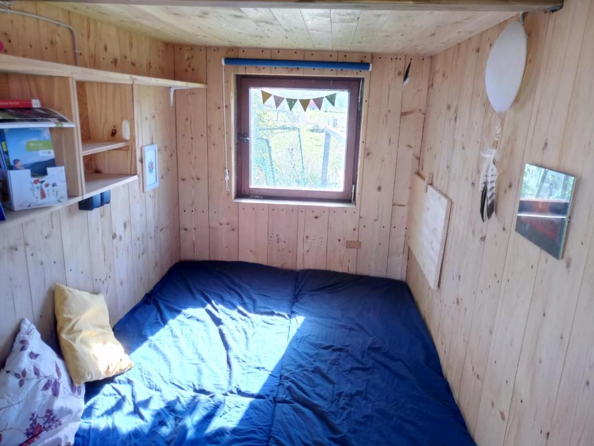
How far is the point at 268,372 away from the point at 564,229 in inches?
59.4

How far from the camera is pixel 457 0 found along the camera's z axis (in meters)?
1.13

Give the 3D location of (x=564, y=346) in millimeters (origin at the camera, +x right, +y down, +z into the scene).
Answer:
(732, 338, 1131)

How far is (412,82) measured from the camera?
292 centimetres

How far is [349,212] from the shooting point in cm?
320

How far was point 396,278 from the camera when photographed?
129 inches

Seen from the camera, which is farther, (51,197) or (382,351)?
(382,351)

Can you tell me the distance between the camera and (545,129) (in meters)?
1.29

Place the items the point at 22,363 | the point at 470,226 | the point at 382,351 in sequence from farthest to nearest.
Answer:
1. the point at 382,351
2. the point at 470,226
3. the point at 22,363

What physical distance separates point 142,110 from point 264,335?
61.9 inches

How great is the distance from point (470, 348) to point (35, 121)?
74.4 inches

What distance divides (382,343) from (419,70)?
187cm

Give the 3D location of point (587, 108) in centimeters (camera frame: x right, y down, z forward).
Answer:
(77, -30, 109)

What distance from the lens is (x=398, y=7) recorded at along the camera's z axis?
3.92ft

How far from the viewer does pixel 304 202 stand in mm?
3266

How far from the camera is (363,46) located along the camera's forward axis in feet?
8.50

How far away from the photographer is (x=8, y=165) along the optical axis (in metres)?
1.29

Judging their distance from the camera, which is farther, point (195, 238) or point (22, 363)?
point (195, 238)

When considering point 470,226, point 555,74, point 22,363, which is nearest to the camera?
point 555,74

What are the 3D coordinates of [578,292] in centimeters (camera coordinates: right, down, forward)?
(74, 18, 108)

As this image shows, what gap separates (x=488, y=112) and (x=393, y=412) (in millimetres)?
1379

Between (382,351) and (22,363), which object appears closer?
(22,363)

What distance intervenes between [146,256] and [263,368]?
1.19 metres
